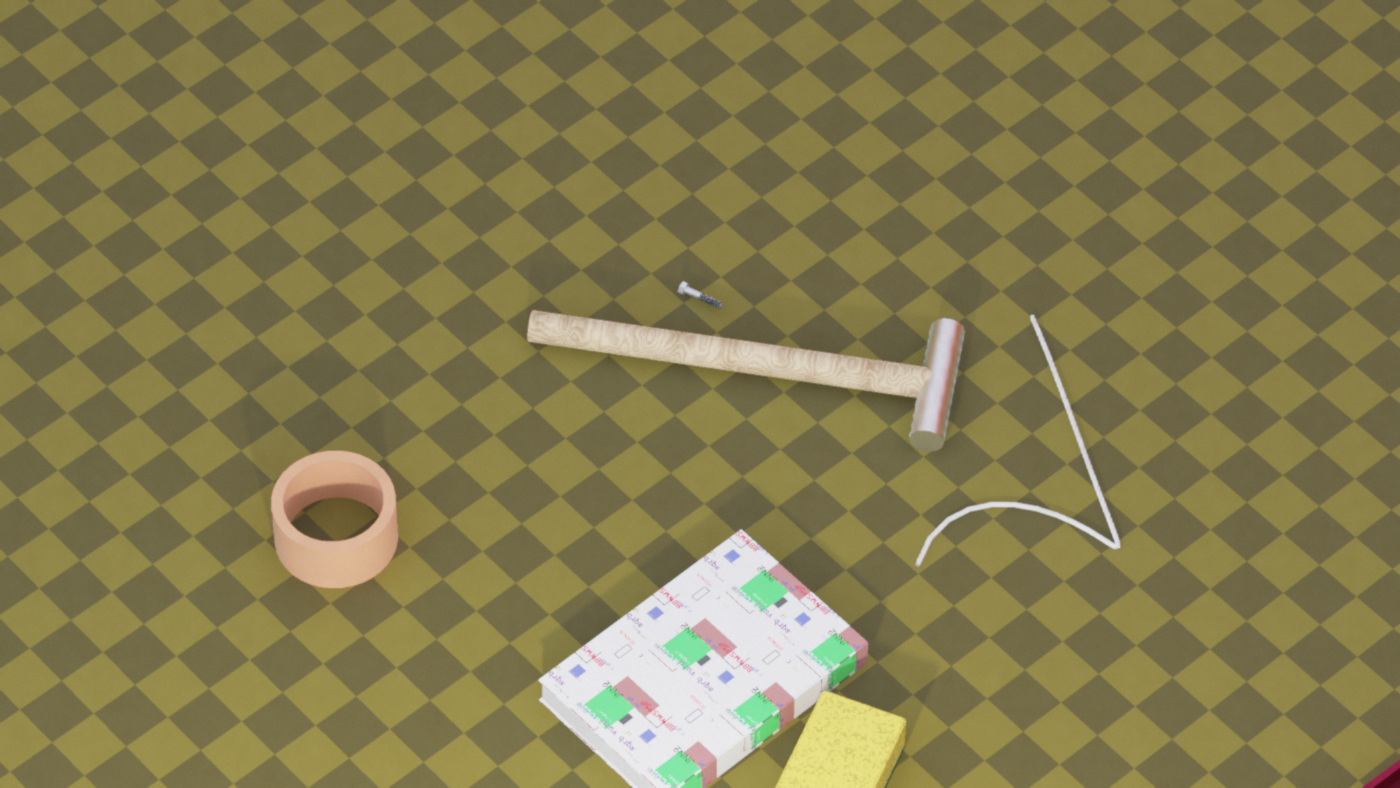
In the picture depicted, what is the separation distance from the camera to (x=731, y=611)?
13.822 ft

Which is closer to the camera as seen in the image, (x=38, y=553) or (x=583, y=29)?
(x=38, y=553)

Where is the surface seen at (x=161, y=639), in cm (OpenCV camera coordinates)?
(-40.4, 18.4, 422.8)

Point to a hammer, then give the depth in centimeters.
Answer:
(781, 362), 435.9 centimeters

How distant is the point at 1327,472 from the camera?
4327 millimetres

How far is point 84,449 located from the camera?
433.4 centimetres

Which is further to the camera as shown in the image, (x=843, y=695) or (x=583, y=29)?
(x=583, y=29)

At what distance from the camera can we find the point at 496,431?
4.35 meters

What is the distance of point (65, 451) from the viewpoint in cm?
433.3

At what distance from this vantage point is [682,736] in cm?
414.5

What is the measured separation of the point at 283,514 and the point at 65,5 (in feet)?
1.92

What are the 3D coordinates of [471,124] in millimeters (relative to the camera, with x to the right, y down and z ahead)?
(-184, -217, 4531)

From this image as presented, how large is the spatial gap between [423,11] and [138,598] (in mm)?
617

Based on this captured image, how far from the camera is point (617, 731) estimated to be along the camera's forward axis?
414.8cm

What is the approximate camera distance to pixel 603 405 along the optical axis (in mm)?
4362

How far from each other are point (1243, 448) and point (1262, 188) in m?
0.26

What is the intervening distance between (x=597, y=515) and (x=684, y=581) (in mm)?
108
